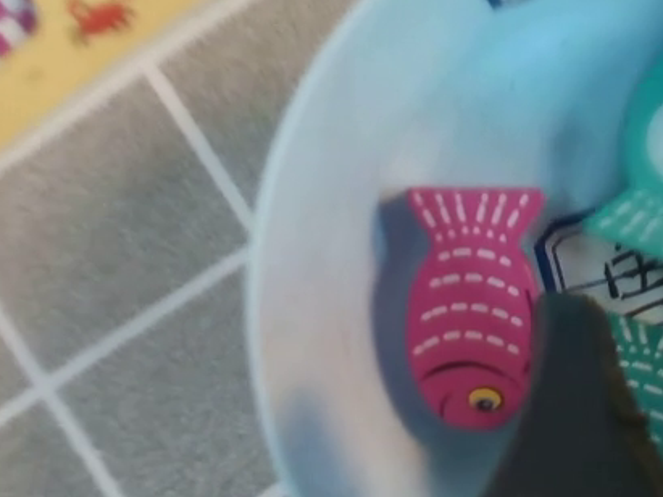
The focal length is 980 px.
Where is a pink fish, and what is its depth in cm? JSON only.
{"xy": [476, 288], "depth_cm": 16.1}
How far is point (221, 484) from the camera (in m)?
0.180
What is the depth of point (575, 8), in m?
0.166
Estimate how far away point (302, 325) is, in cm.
14.1
